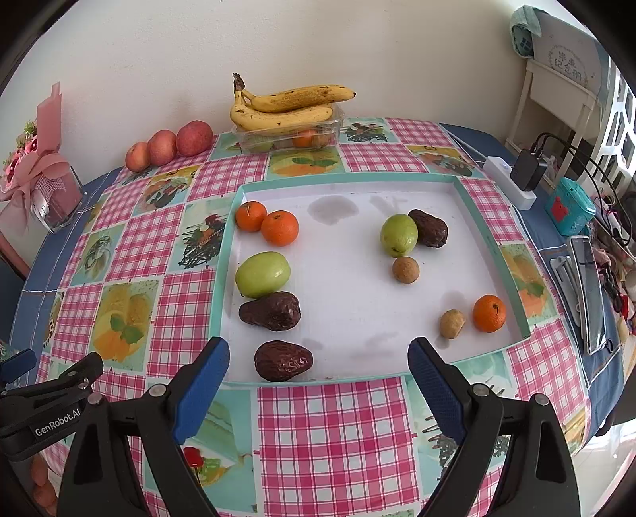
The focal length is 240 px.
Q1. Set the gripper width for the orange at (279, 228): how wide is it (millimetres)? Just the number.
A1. 39

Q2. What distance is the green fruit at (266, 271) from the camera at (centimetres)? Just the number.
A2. 20.6

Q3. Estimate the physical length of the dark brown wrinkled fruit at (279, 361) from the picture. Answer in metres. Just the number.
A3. 0.045

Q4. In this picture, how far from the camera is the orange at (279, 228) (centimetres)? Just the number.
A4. 23.8

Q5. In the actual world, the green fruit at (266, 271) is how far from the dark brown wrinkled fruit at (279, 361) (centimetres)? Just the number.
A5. 7.7

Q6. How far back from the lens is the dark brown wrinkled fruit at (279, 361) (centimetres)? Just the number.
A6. 17.0

